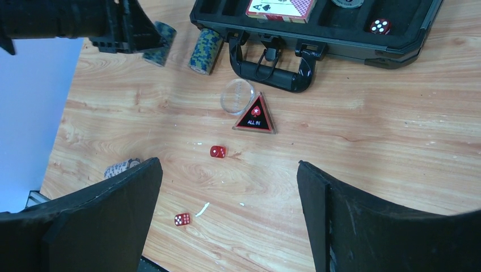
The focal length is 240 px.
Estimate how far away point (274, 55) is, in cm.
33.6
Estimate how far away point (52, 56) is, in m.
0.668
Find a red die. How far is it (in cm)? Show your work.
Location: (379, 28)
Edges: (370, 25), (390, 27)
Size in pixels = √((390 − 370)² + (27 − 25)²) = 20 px
True size ≈ 2.0 cm
Depth = focal length × true size ÷ size in pixels = 240 × 2.0 ÷ 20 = 24.0 cm
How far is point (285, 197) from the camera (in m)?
0.317
